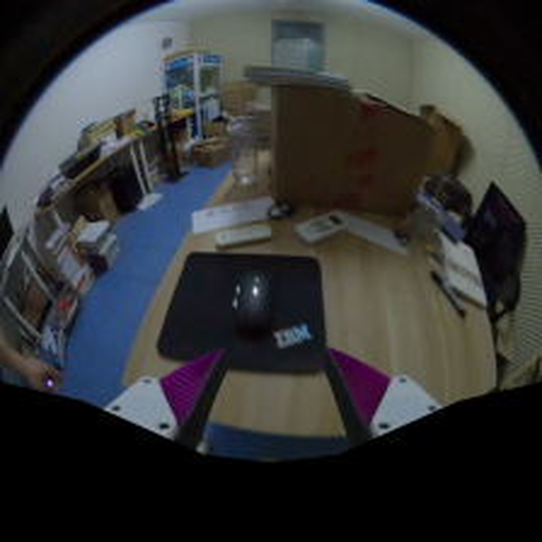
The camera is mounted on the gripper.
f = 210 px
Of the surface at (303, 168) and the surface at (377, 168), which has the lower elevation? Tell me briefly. It's the surface at (303, 168).
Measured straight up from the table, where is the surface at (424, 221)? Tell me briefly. Its height is 4.6 cm.
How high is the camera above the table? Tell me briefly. It's 29.8 cm up.
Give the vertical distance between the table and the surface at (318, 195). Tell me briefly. It's 3.7 cm up.
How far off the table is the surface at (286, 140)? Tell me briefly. Its height is 17.5 cm.
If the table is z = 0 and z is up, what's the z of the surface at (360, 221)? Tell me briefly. It's 0.0 cm up.
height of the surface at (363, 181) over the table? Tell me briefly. It's 9.6 cm up.
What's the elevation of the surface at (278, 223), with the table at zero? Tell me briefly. It's 0.0 cm up.
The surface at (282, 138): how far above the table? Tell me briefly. It's 18.0 cm up.
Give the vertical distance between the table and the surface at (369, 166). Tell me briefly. Its height is 14.0 cm.
